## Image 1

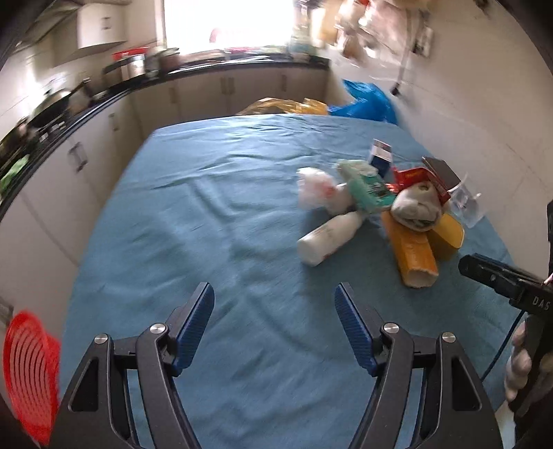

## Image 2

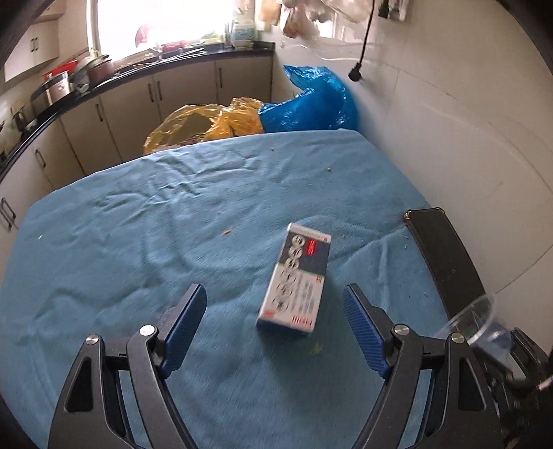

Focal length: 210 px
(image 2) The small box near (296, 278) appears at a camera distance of 135 millimetres.
